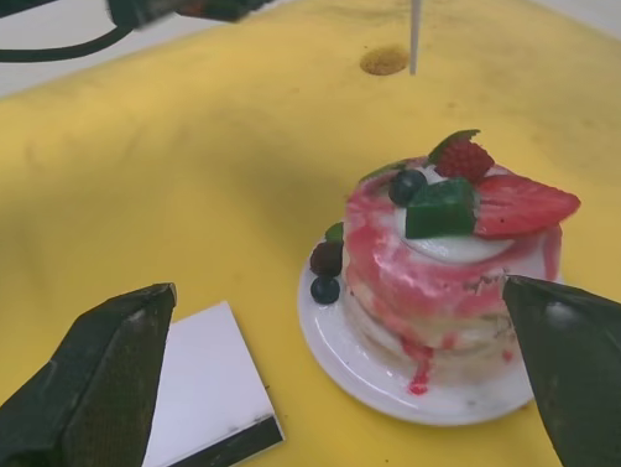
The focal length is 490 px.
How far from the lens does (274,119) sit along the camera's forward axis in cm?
35.0

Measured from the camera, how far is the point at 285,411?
21.0 centimetres

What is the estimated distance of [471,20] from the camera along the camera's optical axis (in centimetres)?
41.9

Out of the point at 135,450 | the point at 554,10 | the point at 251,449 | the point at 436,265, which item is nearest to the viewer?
the point at 135,450

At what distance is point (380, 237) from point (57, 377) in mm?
131

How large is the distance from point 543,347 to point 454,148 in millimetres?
113

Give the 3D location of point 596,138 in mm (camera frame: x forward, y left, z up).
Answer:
(309, -181, 60)

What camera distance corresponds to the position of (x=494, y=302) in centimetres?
16.7

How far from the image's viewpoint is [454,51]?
389mm

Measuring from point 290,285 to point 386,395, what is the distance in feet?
0.26

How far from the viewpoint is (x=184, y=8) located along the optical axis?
0.513 ft

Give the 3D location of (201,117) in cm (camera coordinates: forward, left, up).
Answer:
(36.1, 8.2, 8.6)

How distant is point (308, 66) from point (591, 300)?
35.0 cm

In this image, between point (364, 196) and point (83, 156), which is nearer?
point (364, 196)

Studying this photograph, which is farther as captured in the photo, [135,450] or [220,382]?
[220,382]

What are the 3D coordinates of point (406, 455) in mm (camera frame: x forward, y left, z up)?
(195, -39, -90)

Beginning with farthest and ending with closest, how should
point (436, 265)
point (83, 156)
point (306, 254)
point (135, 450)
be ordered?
point (83, 156) > point (306, 254) > point (436, 265) > point (135, 450)

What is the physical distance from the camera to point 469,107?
1.113ft

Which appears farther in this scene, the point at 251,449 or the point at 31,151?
the point at 31,151

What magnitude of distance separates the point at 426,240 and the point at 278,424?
99mm

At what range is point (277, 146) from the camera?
0.33m

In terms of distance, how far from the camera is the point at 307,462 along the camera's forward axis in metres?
0.20
